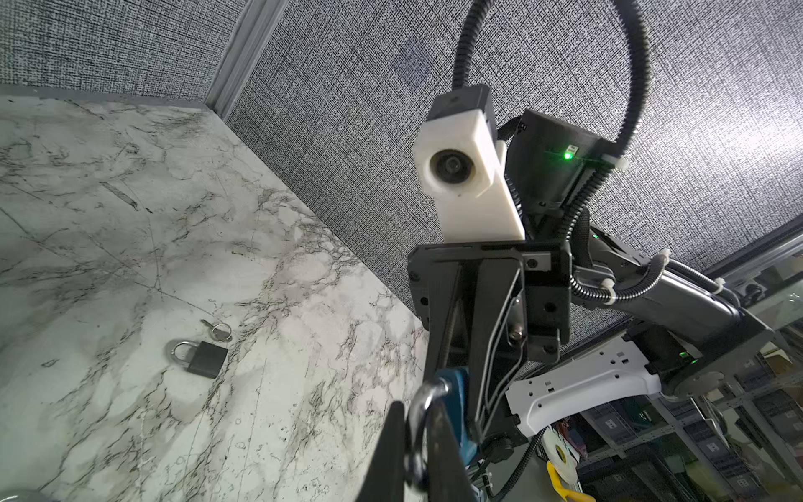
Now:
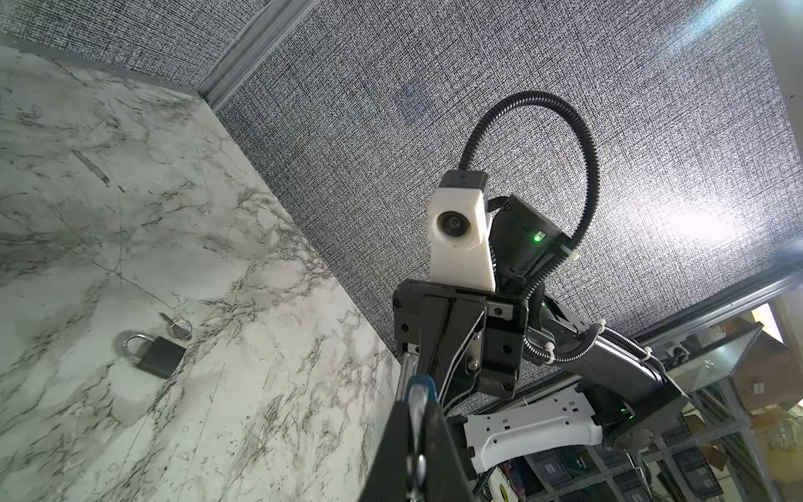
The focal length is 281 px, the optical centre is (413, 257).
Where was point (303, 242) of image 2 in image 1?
[326, 233]
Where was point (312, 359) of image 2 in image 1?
[349, 344]
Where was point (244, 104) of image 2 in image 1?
[249, 107]
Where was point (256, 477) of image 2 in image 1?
[309, 459]
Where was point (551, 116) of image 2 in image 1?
[570, 45]
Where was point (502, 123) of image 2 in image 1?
[514, 66]
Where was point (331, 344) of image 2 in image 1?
[366, 327]
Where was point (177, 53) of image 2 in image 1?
[178, 69]
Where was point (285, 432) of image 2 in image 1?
[331, 415]
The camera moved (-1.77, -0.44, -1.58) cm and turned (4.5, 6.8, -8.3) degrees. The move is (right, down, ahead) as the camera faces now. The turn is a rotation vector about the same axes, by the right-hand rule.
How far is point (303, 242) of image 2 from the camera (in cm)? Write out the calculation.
Match in image 1: (326, 233)
Lens distortion: small
Without the rotation = (326, 233) rotated by (-4.5, -6.8, 8.3) degrees = (292, 239)
Parallax in x = 292 − 303 = -11 px
Pixels from centre = 292 − 413 = -121 px
Depth = (focal length × move right − pixels from centre × move ahead) / parallax = (281 × (-1.77) − (-121) × (-1.58)) / (-11) = (-497.37 − 191.18) / (-11) = -688.55 / (-11) = 62.6 cm
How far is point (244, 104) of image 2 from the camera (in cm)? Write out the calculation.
Match in image 1: (249, 107)
Lens distortion: small, but non-square pixels can throw off triangulation
Estimated depth ≈ 63.0 cm
